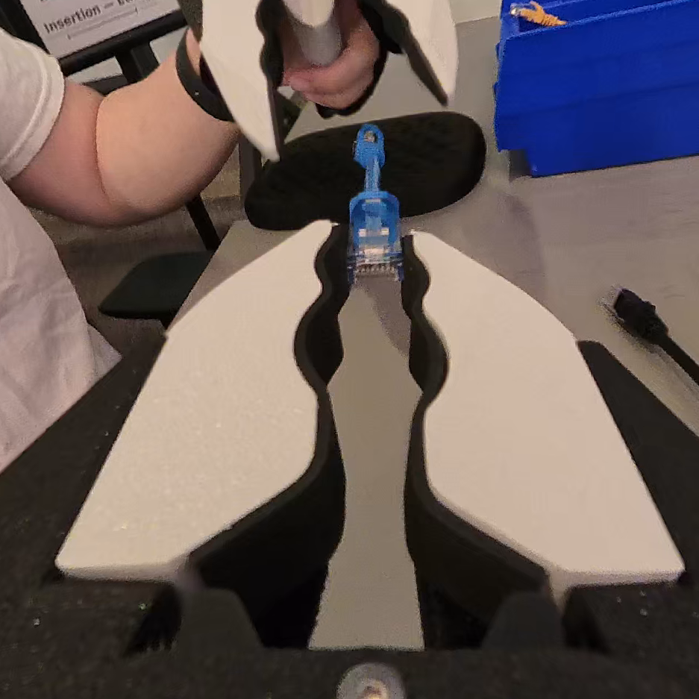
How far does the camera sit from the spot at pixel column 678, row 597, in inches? 2.4
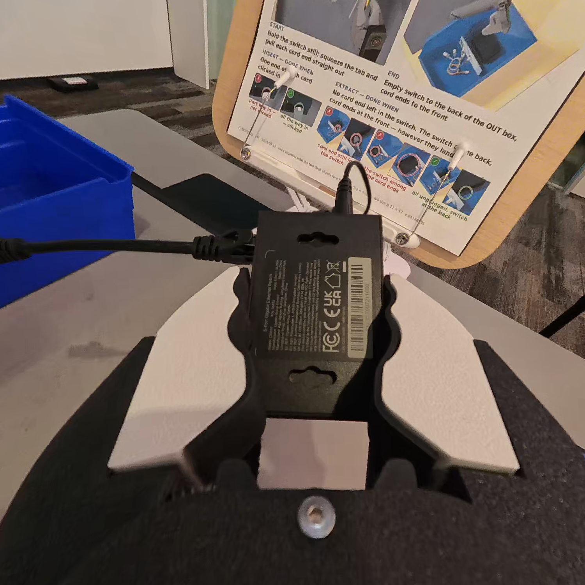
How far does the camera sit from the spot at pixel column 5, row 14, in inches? 83.6
